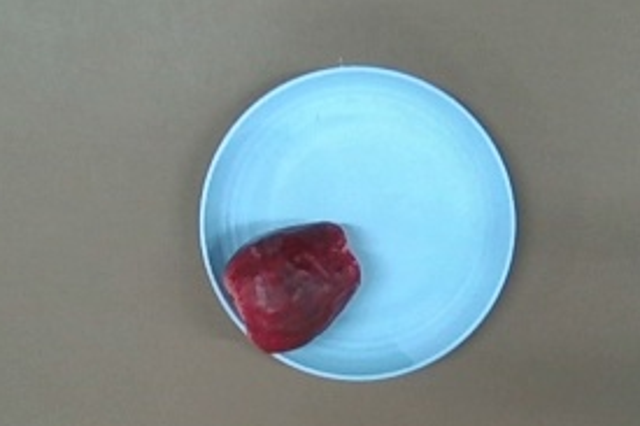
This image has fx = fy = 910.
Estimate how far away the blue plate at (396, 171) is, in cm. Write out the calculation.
Real size ≈ 20.4 cm
Edges: (233, 124), (484, 320)
Apparent size = √((484 − 233)² + (320 − 124)²) = 318 px
Distance from the camera = focal length × real size / apparent size = 910 × 20.4 / 318 = 58.4 cm
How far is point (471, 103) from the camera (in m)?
0.581
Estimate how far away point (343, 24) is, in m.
0.572
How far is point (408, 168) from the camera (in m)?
0.583
